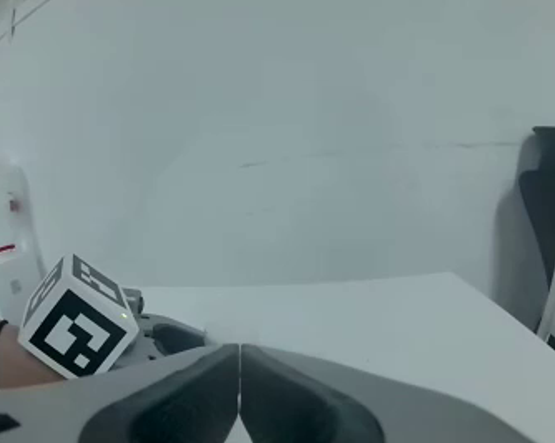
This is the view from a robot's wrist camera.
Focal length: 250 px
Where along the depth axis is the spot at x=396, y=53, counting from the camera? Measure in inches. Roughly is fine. Estimated at 28 inches.
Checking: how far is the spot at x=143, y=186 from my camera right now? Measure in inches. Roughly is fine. About 33 inches.
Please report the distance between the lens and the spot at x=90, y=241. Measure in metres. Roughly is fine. Maybe 0.89 metres.
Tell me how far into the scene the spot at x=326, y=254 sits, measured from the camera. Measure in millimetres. It's roughly 829 millimetres from the lens.
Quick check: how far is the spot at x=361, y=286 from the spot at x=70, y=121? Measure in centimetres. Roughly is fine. Straight line: 123 centimetres.
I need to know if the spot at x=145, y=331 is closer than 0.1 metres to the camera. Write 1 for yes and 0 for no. 0
